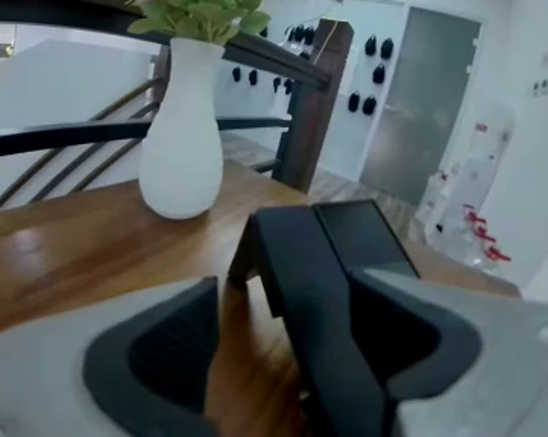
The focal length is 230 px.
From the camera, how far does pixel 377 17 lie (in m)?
2.023

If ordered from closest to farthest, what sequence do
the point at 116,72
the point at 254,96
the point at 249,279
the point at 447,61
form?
1. the point at 249,279
2. the point at 116,72
3. the point at 447,61
4. the point at 254,96

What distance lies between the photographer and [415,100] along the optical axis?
7.411 feet

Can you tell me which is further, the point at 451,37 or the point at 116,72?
the point at 451,37

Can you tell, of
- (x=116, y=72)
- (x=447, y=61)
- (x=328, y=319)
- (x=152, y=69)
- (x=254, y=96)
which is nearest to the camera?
(x=328, y=319)

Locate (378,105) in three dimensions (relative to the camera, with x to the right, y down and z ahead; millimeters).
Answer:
(1338, -1382, 2489)

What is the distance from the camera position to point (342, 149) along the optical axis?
296.5 cm

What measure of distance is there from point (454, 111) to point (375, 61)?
1164 mm

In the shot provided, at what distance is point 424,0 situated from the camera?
5.392ft

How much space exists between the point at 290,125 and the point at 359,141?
234.5 cm

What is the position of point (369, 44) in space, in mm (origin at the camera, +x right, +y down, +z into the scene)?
(1224, -2130, 2207)

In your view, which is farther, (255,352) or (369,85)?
(369,85)

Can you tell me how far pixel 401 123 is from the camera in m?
2.448

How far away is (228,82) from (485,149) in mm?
3732

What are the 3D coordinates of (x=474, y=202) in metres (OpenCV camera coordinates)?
(1.665, -0.051, 1.562)

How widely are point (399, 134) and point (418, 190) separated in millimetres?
765

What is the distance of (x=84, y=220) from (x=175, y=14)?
0.241 metres

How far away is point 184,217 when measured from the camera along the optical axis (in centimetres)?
27.9

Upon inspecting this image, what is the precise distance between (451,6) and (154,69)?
3.421 meters

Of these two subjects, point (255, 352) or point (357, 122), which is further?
point (357, 122)

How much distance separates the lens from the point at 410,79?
217.7 centimetres

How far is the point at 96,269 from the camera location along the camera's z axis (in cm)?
18.7

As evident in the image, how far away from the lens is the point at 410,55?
80.81 inches
